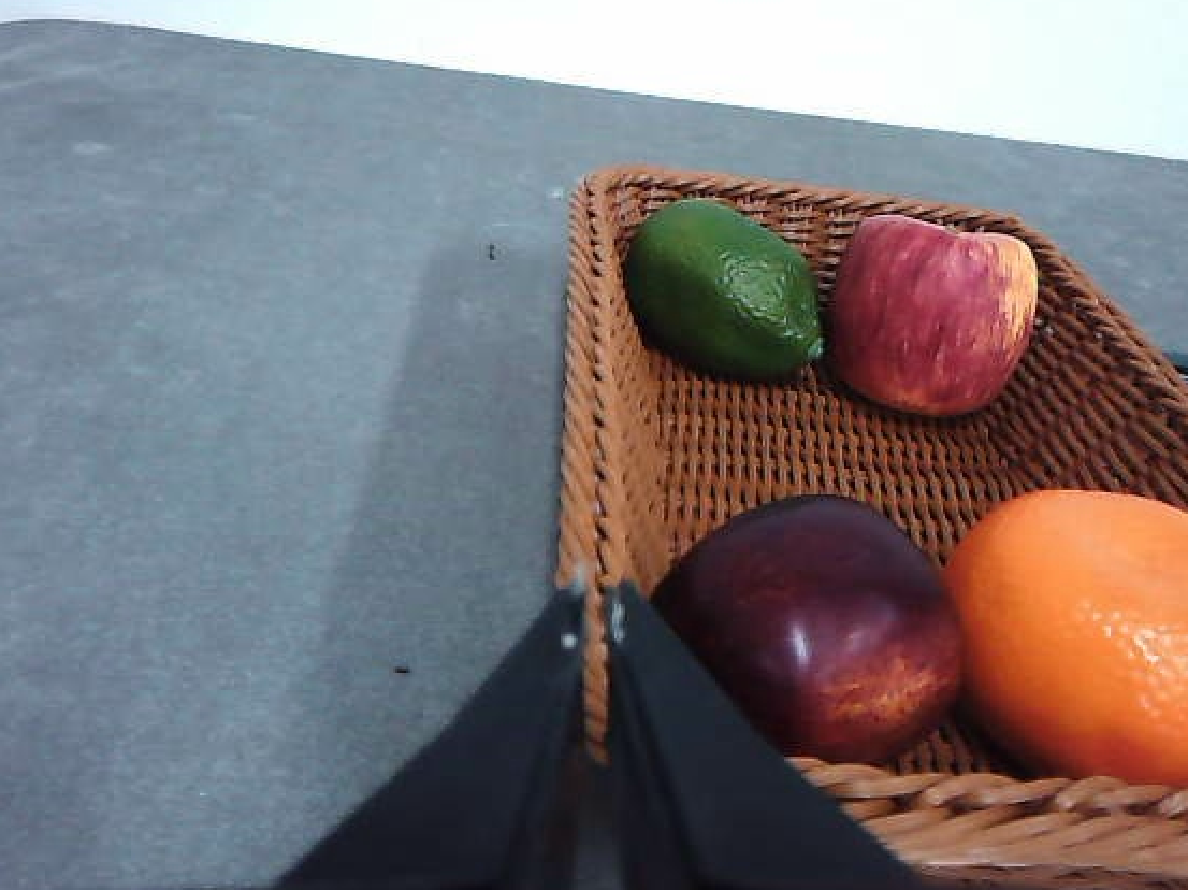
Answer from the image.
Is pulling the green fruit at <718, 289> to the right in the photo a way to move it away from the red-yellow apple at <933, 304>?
no
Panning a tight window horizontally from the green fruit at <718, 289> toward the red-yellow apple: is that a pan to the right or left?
right
